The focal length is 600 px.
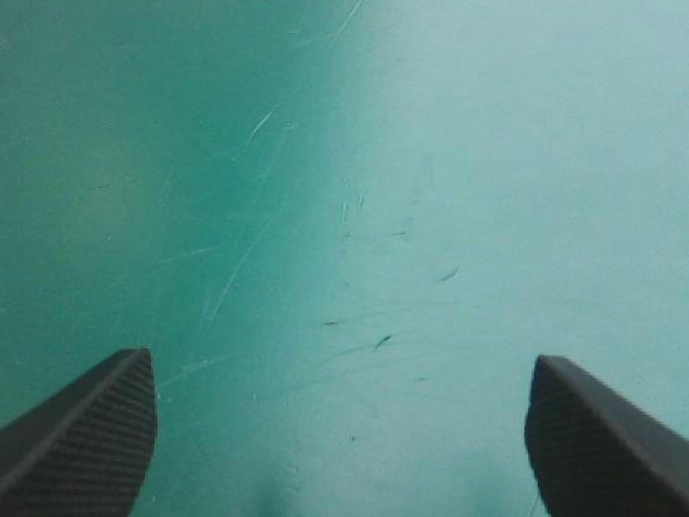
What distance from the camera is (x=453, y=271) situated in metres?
0.217

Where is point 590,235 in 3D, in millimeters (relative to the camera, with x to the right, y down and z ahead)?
(89, -8, 219)

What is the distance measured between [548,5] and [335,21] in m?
0.096

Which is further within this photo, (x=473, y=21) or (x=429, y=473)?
(x=473, y=21)

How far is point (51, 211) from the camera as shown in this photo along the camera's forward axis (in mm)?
244

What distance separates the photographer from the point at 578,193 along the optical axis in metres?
0.227

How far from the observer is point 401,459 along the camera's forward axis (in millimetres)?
190

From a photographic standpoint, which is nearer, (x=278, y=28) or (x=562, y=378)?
(x=562, y=378)

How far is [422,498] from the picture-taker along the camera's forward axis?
185mm

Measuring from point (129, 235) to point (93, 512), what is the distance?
15.3 centimetres

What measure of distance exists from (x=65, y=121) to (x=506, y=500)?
9.15 inches

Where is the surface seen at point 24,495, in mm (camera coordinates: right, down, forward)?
(-40, 29, 76)

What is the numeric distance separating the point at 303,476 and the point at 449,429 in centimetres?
4.8

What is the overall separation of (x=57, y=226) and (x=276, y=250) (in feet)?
0.296

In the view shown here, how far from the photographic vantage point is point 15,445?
83 mm

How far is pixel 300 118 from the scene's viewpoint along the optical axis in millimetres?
255

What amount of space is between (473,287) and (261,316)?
7.6cm

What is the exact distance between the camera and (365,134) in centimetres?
24.8

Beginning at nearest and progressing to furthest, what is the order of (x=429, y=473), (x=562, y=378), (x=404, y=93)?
(x=562, y=378) → (x=429, y=473) → (x=404, y=93)

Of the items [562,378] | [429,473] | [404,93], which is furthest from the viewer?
[404,93]

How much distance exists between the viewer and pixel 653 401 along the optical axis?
0.192m

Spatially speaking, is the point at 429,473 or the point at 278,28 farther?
the point at 278,28

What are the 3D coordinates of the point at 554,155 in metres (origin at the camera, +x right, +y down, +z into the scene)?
(0.082, -0.040, 0.236)
